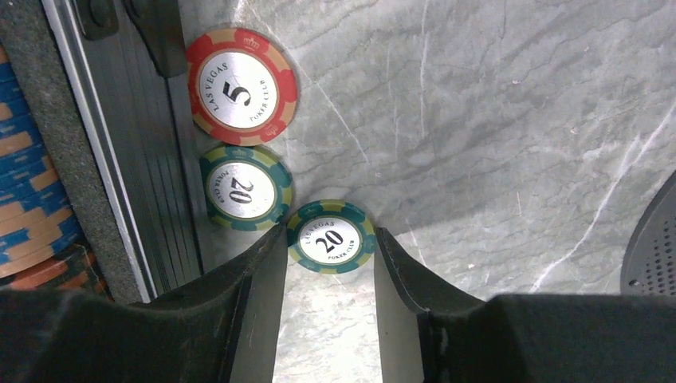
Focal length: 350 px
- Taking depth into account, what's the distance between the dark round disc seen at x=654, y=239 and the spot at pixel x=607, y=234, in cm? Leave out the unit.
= 1.9
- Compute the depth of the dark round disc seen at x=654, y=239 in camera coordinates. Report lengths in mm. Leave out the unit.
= 151
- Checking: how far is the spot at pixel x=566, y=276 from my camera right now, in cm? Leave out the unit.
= 16.7
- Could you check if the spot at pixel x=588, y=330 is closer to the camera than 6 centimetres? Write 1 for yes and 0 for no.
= 1
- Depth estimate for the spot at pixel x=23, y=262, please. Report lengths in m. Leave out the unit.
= 0.078
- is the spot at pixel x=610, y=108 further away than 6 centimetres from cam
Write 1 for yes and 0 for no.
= 1
